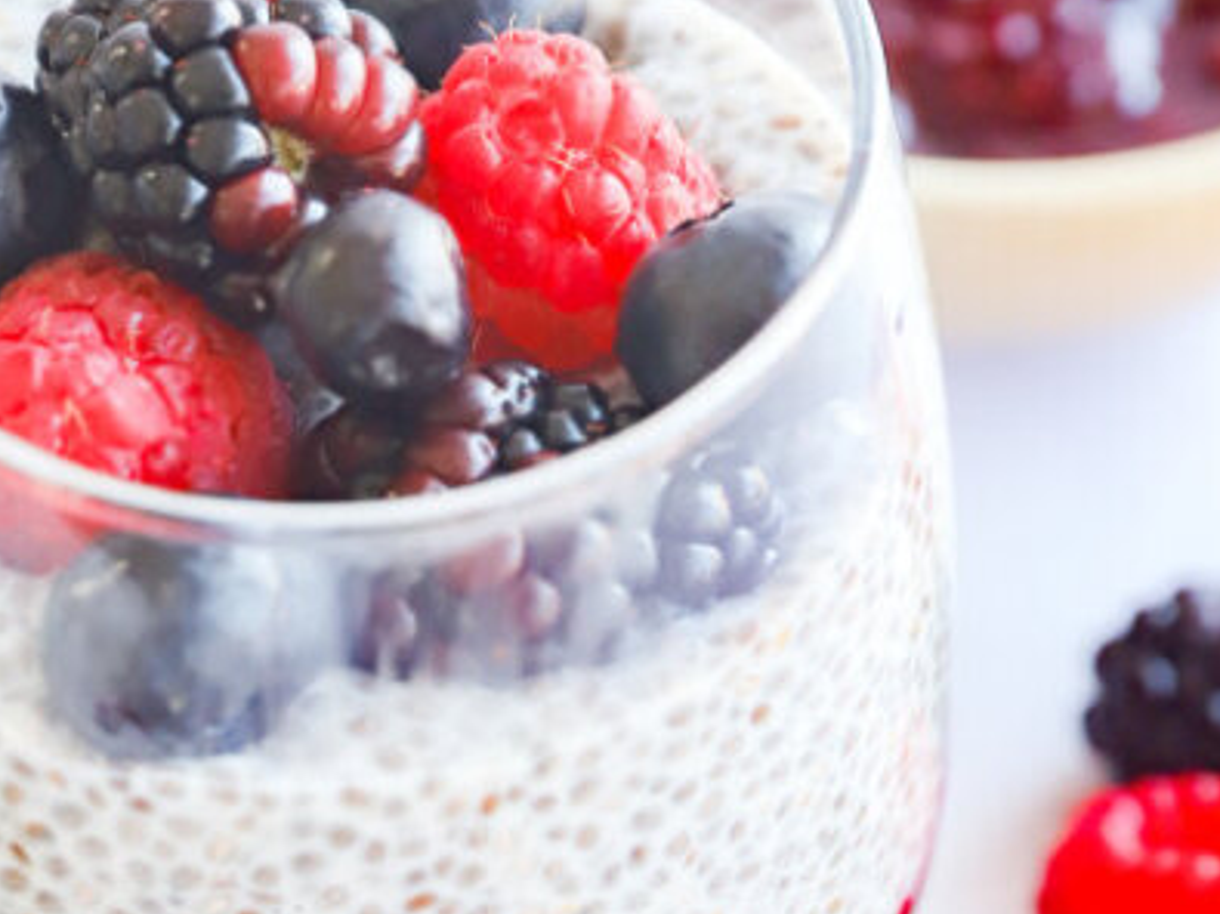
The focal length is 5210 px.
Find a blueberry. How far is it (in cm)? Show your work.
Pixel: (177, 646)
Edges: (44, 662), (325, 628)
Size in the image = sqrt((325 - 44)^2 + (662 - 628)^2) = 283 px
Actual size: about 1.6 cm
Distance from the camera = focal length * actual size / size in the image = 5210 * 1.6 / 283 = 29.5 cm
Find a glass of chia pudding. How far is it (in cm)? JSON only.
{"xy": [319, 517], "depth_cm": 28.6}
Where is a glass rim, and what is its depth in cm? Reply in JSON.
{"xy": [319, 511], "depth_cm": 28.6}
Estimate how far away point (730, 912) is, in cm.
31.3
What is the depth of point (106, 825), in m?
0.30
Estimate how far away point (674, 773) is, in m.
0.30
